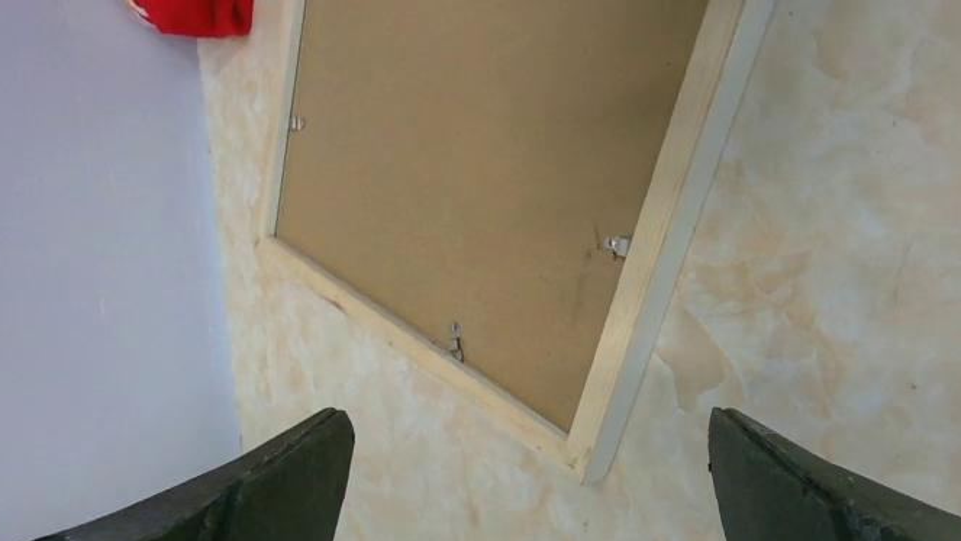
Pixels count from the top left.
What forward distance along the approach axis separates the fingertips from the plain brown backing board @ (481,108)? A rough figure will do.
230 mm

Left or right: where is the plain brown backing board relative to the jaws?
Left

